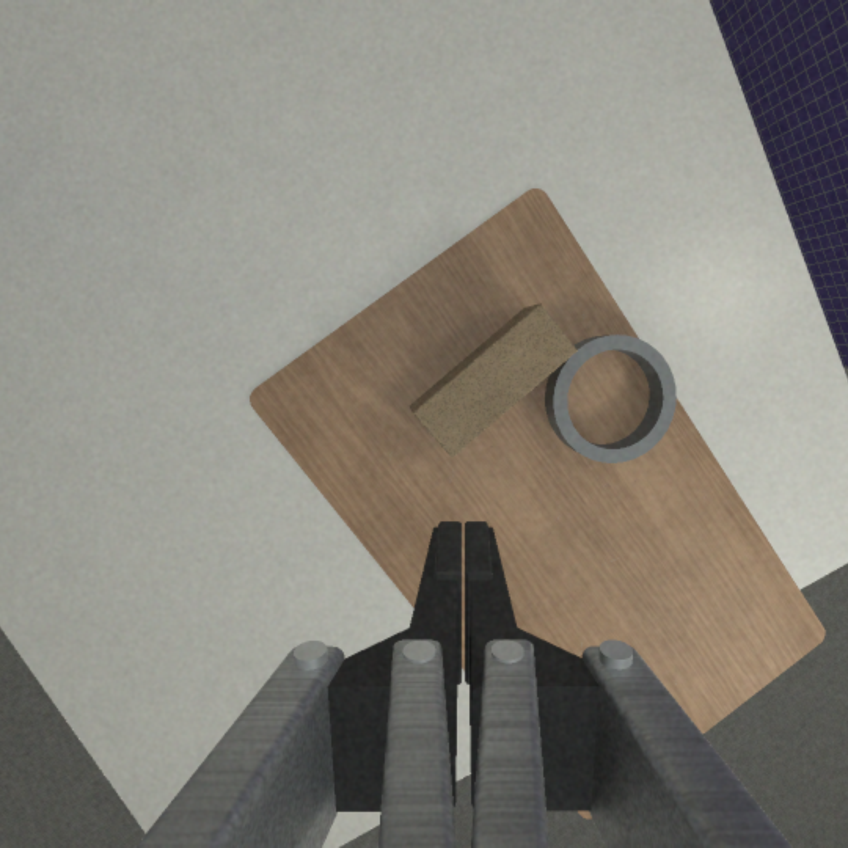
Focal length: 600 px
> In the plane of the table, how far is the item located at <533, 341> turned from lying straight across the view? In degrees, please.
about 40 deg
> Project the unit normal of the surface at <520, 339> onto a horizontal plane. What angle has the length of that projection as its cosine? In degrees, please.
about 90 deg
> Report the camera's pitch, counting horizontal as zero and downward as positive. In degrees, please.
about 82 deg
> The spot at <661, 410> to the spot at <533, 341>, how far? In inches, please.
about 5 inches
